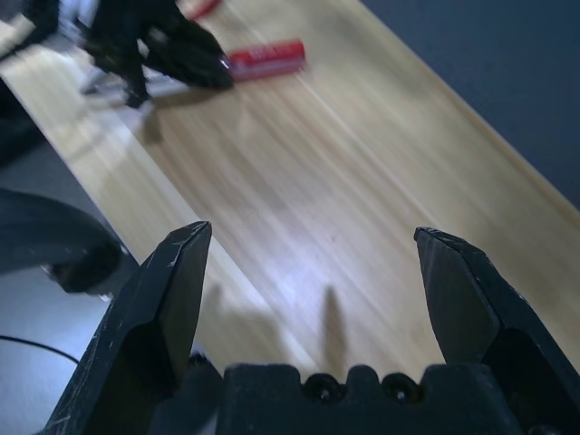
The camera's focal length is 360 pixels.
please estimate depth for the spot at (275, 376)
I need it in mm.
62 mm
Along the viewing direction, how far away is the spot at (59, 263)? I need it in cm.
45.9 cm
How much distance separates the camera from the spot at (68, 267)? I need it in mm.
481 mm
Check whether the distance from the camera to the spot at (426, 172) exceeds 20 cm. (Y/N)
Y
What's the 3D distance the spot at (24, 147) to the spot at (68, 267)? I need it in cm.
60.1 cm
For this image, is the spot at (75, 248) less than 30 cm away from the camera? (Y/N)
N
